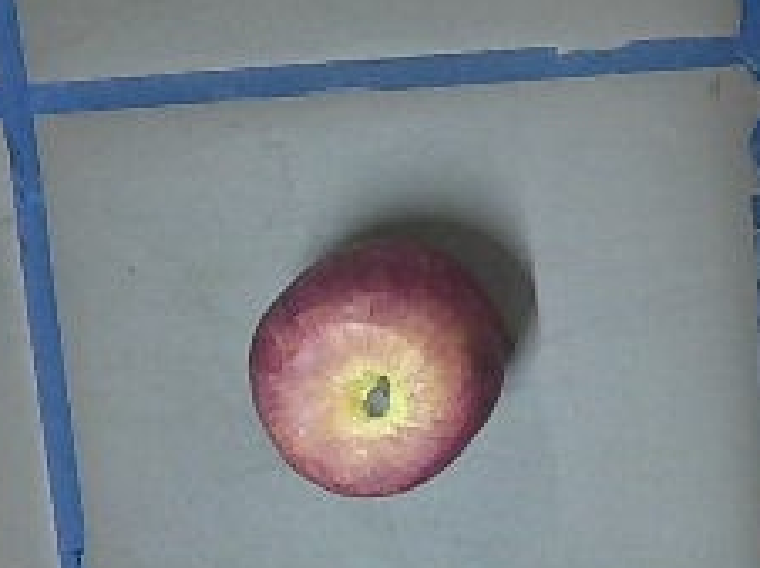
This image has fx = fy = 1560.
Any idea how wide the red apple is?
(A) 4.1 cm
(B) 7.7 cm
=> B
